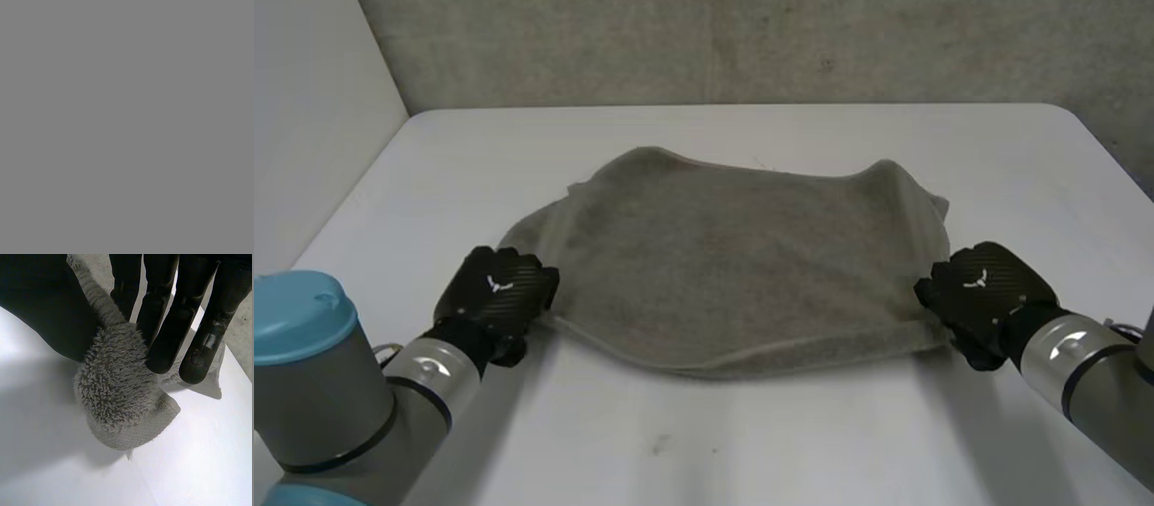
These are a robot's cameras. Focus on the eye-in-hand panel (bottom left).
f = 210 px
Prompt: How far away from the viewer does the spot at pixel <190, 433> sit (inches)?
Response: The depth is 10.0 inches.

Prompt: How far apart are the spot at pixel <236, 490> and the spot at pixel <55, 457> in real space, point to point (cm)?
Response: Around 24.1 centimetres.

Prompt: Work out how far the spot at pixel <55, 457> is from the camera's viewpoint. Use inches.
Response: It's about 5.5 inches away.

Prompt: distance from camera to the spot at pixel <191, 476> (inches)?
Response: The camera is 8.5 inches from the spot at pixel <191, 476>.

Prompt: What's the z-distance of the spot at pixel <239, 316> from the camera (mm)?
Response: 582 millimetres.

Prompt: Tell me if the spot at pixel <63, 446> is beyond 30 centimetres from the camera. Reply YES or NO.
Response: NO

